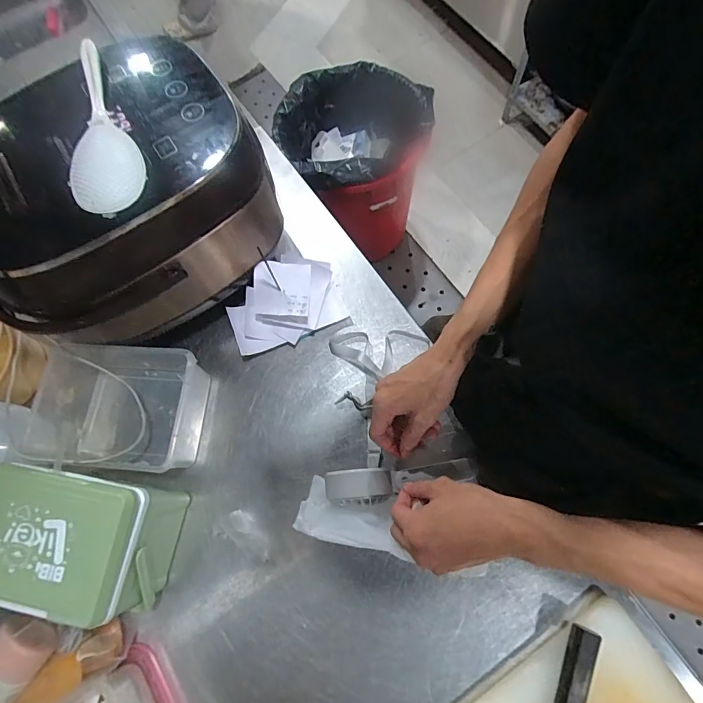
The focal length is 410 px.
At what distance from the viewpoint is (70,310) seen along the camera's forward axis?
443 mm

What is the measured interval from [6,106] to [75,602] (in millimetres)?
532

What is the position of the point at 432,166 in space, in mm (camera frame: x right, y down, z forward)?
(326, -741, 1635)

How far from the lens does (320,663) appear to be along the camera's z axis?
0.489 meters

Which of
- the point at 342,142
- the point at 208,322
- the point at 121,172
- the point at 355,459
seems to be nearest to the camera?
the point at 121,172

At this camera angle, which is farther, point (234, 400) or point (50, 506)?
point (234, 400)

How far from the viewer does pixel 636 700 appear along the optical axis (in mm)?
433

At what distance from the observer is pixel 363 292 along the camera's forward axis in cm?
62.9

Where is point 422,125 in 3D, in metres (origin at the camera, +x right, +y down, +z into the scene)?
(0.195, -0.624, 1.126)

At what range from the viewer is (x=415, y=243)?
1.546m

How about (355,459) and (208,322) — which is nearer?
(355,459)

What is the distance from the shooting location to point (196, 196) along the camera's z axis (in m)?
0.423

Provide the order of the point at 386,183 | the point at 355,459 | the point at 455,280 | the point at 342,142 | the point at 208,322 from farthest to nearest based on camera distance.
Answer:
the point at 455,280, the point at 342,142, the point at 386,183, the point at 208,322, the point at 355,459

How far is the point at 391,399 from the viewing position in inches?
17.62

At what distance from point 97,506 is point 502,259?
1.577 feet

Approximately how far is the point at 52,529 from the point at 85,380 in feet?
0.865

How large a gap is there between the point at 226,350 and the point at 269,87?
1.775 meters

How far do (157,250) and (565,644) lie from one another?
632 millimetres

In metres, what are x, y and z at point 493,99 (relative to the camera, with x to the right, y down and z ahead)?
(0.593, -1.056, 1.711)

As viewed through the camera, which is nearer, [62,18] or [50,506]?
[50,506]

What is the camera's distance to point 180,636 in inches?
19.97

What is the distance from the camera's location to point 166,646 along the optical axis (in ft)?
1.653

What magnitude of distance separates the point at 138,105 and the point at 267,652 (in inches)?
25.62
